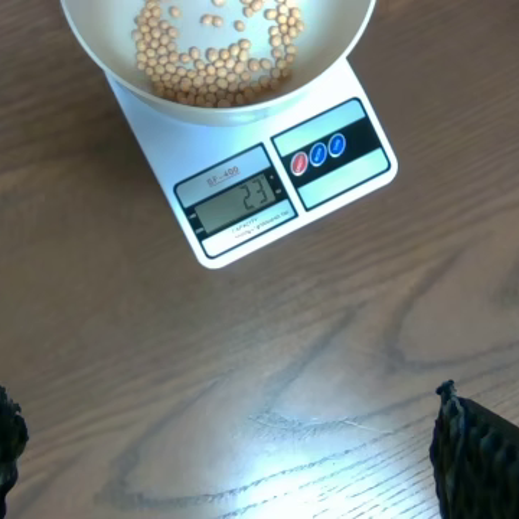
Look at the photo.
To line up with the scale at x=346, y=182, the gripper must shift right.
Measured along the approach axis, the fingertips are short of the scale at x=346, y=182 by 237mm.
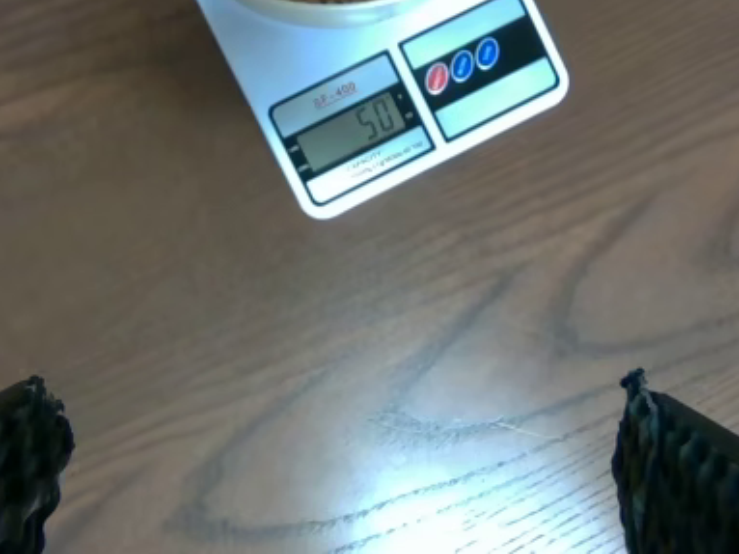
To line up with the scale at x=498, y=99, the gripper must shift right.
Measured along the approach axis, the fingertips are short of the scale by 238mm.
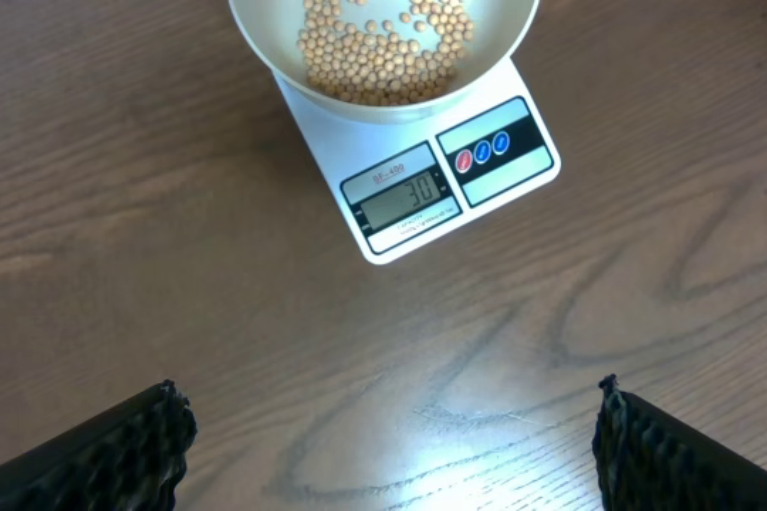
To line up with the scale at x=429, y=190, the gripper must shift right.
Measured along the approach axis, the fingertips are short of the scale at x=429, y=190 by 230mm.
